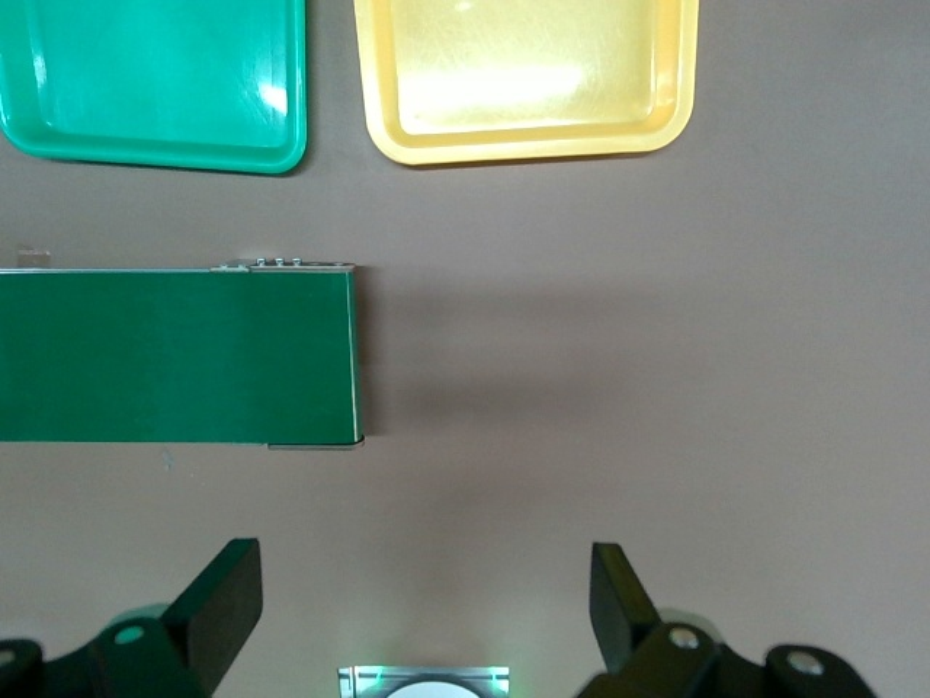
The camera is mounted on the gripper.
By how much, and which way, is the yellow tray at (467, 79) off to the side of the gripper? Measure in inches.
0.5 to the right

In the end effector frame, what up/down move lines me up with the yellow tray? Measure in inches.
9.9 up

How much further along its pointing direction must the tool tip go to reach the level of the yellow tray? Measure in inches. Just the number.
13.2

